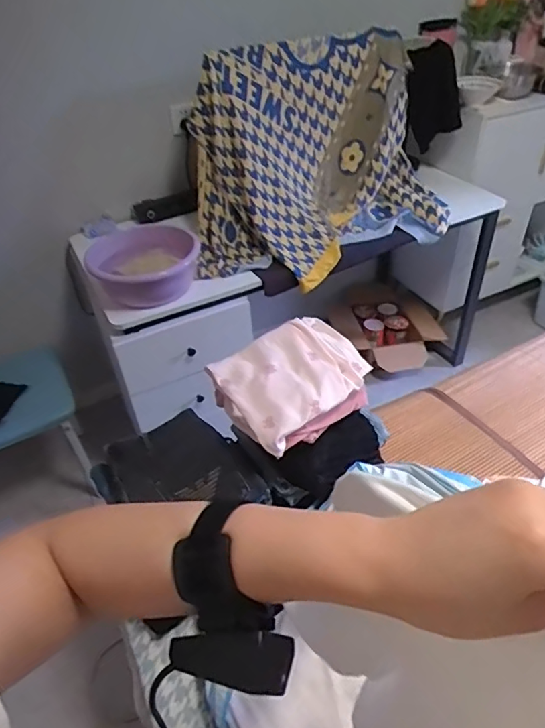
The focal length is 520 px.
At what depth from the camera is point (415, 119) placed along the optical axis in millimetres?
1803

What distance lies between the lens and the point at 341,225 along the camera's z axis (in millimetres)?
1636

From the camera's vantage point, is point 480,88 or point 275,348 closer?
point 275,348

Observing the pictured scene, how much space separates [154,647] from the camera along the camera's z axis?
3.169 ft

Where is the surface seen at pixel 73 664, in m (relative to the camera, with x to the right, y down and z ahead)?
(-0.525, 0.795, 1.369)

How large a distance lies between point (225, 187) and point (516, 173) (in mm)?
1173

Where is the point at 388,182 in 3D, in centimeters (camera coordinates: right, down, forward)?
(39.0, -61.0, 173.4)

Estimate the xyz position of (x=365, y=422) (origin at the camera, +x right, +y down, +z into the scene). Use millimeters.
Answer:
(193, 121, 1070)

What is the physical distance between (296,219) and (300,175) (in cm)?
16.9

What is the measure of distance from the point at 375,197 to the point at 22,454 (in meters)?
1.371

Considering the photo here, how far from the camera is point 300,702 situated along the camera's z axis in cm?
80.7

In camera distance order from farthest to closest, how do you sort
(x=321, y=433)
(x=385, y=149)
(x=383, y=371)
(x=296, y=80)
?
(x=383, y=371), (x=385, y=149), (x=296, y=80), (x=321, y=433)

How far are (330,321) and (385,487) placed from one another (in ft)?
6.550

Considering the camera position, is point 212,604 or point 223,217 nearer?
point 212,604

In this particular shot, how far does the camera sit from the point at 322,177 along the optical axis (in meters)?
1.673

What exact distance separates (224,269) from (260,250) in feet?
0.409

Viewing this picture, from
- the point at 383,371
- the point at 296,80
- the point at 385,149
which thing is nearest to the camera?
the point at 296,80

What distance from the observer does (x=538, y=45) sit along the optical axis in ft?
6.639

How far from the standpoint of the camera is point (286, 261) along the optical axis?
1501 mm

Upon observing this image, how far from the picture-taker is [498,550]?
216 mm

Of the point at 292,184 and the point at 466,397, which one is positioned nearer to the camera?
the point at 466,397

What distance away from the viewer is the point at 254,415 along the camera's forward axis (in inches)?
36.88

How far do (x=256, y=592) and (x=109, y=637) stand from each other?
4.410 feet
